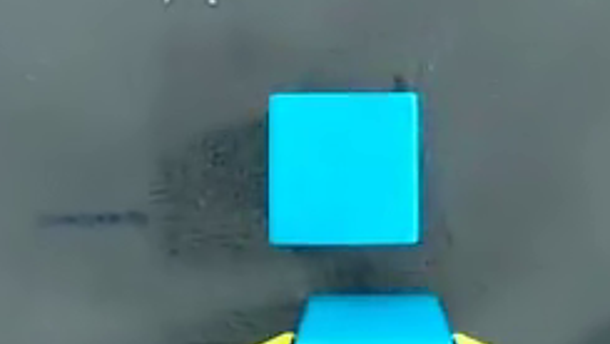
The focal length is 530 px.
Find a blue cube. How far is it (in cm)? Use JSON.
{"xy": [344, 150], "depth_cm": 10.3}
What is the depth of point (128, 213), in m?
0.129
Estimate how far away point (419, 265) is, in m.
0.133
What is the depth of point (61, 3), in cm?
13.1
